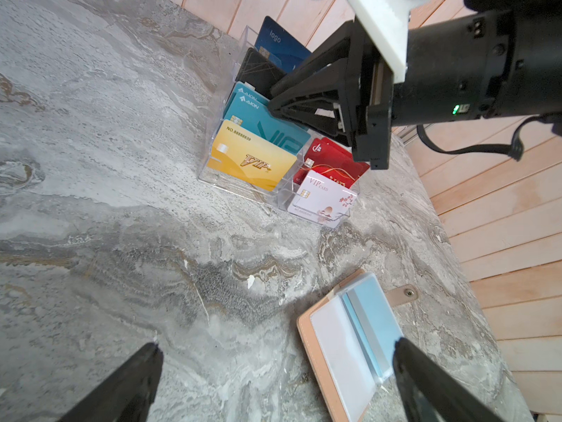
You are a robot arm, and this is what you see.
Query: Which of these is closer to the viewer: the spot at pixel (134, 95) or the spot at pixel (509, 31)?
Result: spot at pixel (509, 31)
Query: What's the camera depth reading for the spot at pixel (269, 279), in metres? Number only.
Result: 0.238
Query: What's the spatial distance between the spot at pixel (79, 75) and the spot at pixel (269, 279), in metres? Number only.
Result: 0.246
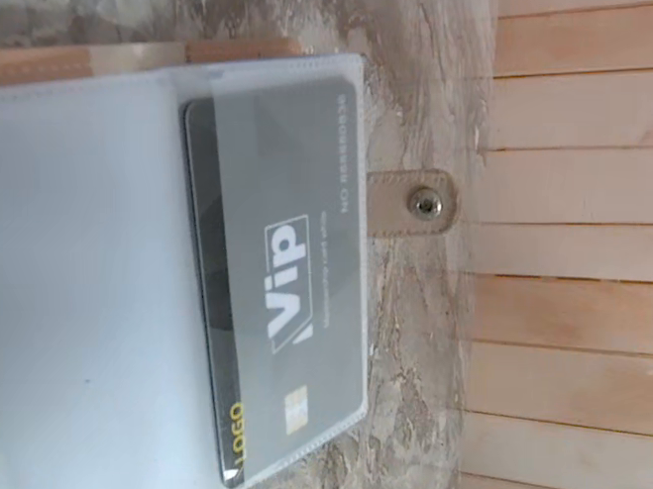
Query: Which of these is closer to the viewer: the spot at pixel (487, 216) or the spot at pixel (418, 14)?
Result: spot at pixel (418, 14)
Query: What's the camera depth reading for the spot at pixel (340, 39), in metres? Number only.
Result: 0.260
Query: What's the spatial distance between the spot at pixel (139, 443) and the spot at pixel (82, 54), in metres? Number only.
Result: 0.066
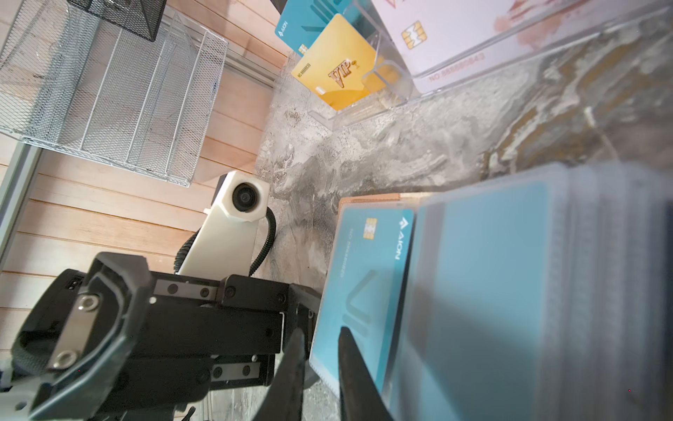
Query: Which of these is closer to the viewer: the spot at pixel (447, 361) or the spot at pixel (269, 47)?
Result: spot at pixel (447, 361)
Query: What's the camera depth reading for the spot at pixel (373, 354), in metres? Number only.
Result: 0.104
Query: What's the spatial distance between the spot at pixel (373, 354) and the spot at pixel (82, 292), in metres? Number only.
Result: 0.136
